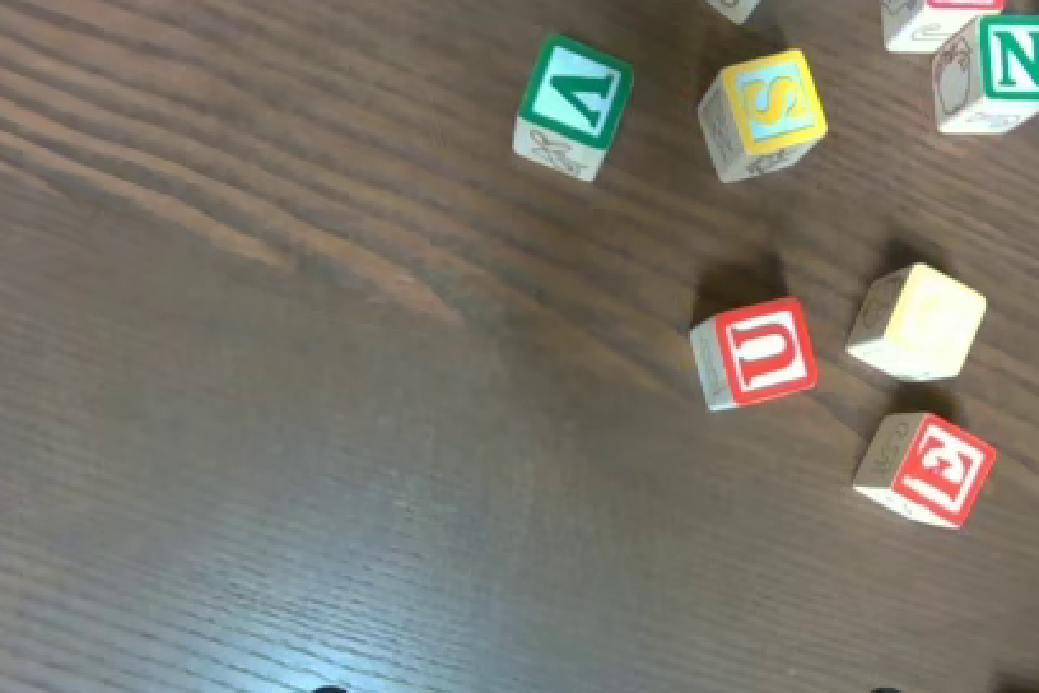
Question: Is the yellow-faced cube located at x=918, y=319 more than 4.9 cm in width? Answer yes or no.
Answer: No.

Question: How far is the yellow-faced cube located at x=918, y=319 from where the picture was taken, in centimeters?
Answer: 27.5 cm.

